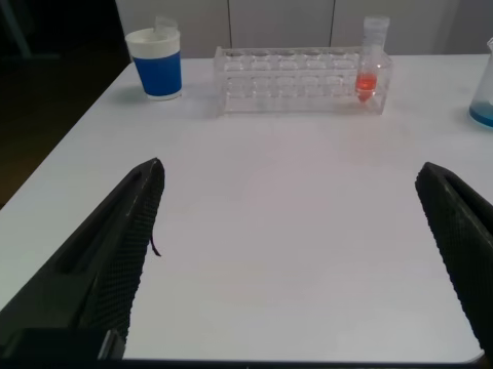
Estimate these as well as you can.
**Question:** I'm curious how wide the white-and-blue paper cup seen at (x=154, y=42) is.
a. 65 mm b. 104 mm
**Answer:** a. 65 mm

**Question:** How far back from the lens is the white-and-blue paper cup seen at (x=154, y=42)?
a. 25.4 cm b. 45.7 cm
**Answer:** b. 45.7 cm

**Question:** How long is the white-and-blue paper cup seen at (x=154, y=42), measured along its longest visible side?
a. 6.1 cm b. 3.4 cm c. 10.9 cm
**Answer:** c. 10.9 cm

